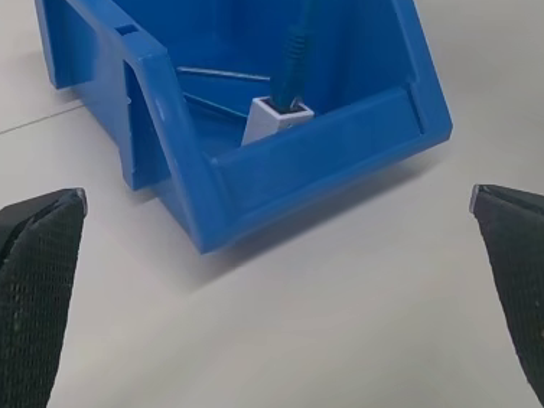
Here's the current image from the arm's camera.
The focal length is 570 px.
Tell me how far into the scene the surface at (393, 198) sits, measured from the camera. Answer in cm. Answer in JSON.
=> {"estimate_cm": 24.6}
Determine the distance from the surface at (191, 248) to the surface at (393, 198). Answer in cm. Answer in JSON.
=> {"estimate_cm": 8.9}
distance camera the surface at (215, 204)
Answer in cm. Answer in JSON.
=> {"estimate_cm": 18.2}
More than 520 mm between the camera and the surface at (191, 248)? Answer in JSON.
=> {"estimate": false}
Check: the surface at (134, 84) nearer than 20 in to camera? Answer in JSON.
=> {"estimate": true}
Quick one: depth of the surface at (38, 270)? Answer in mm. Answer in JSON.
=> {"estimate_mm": 79}
